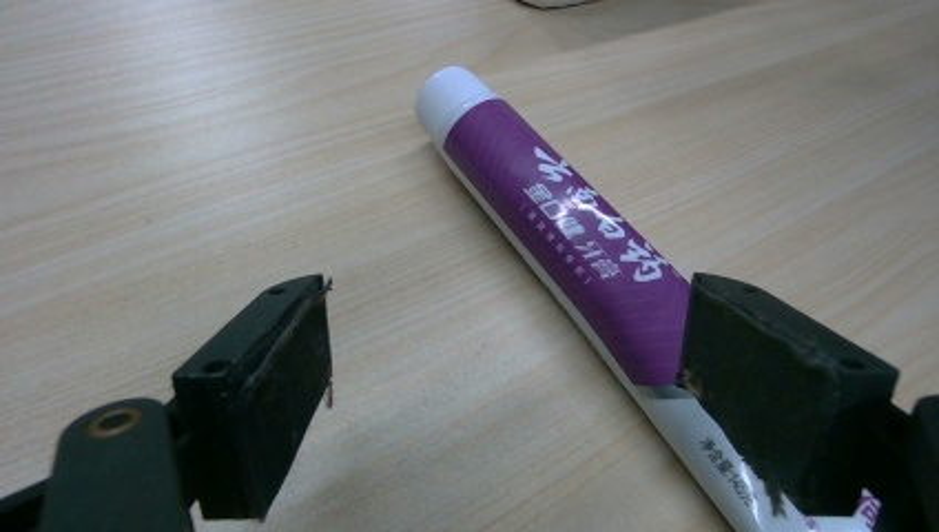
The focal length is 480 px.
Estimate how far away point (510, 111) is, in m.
0.166
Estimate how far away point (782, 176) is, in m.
0.204
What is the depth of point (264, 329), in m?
0.073
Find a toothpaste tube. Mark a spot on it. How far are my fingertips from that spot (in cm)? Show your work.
Where the fingertips would meet: pixel (510, 298), depth ≈ 11.4 cm
Toothpaste tube: pixel (616, 287), depth ≈ 13.3 cm
Forward = object depth − fingertip depth = 13.3 − 11.4 = 1.9 cm
Right of the fingertips ≈ 3.1 cm
Down from the fingertips ≈ -0.2 cm
Straight-line distance = √(forward² + right² + down²) = √(1.9² + 3.1² + (-0.2)²) = 3.6 cm
